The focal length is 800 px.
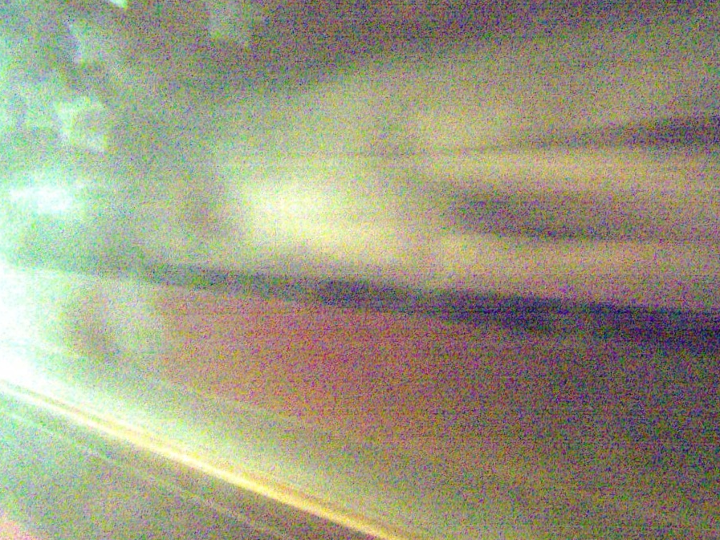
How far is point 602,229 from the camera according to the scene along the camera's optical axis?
3510mm

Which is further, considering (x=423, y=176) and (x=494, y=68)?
(x=423, y=176)

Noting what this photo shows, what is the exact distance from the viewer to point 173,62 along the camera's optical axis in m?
36.7

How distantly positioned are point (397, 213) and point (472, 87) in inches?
33.5

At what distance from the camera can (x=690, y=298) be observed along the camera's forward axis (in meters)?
3.27

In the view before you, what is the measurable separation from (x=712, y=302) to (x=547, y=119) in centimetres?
114

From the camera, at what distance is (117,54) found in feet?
22.1

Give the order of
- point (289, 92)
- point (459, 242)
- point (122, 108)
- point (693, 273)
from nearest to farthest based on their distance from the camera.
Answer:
1. point (693, 273)
2. point (459, 242)
3. point (289, 92)
4. point (122, 108)

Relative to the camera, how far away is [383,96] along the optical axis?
4498 millimetres

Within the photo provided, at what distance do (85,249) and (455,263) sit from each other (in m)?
4.43

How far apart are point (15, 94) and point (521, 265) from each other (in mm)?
6087

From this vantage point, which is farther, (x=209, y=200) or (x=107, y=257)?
(x=209, y=200)

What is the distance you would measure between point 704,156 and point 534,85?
943mm

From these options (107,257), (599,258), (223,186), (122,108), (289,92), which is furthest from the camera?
(223,186)

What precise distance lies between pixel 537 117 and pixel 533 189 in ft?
1.12

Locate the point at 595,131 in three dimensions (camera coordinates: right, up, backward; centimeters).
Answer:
(106, 60, -348)

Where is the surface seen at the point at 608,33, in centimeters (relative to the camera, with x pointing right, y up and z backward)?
(110, 102, -337)

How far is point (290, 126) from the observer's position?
5.20m

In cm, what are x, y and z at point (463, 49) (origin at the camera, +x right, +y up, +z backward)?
(53, 111, -402)

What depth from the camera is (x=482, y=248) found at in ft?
13.4

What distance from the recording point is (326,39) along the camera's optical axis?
4798 mm

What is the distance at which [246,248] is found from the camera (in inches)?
220

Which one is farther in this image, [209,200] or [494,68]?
[209,200]
